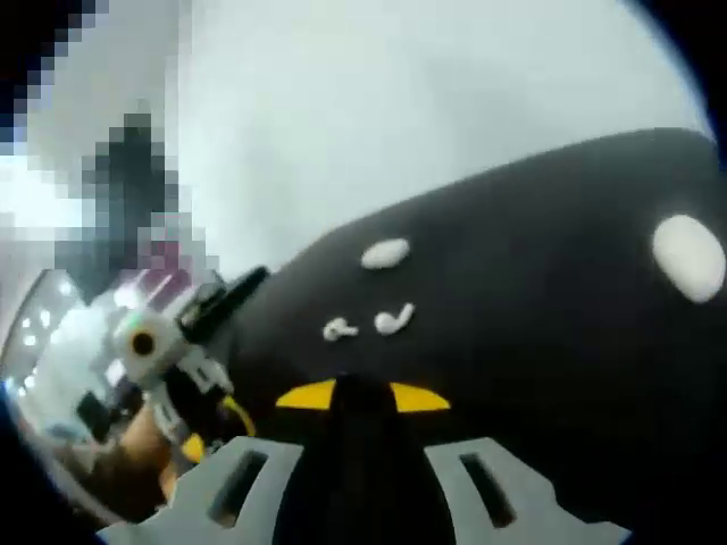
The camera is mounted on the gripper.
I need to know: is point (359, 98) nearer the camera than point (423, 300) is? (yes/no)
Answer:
No.
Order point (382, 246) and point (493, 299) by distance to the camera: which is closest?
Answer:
Point (493, 299).
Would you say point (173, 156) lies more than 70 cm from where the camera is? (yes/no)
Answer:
Yes.
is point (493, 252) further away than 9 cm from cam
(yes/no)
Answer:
Yes.
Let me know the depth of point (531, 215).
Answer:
Approx. 19.3 cm.
